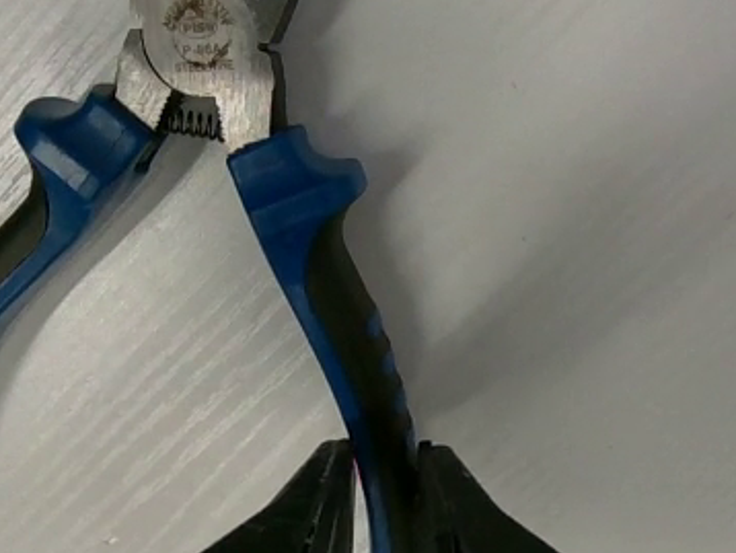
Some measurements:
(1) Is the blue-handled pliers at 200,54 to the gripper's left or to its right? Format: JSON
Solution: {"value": "left"}
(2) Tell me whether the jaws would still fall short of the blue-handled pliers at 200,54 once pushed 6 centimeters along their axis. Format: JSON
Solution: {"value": false}
